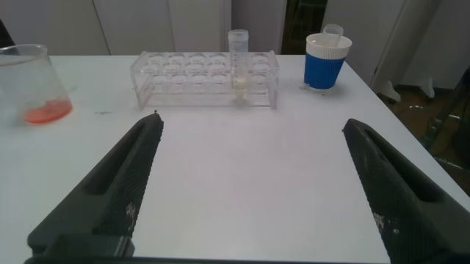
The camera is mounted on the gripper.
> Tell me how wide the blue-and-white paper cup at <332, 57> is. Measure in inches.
About 2.5 inches.
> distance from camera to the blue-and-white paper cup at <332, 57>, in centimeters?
The depth is 40.6 centimeters.
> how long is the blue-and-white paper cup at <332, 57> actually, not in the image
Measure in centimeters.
I'd put the blue-and-white paper cup at <332, 57> at 10.2 centimeters.
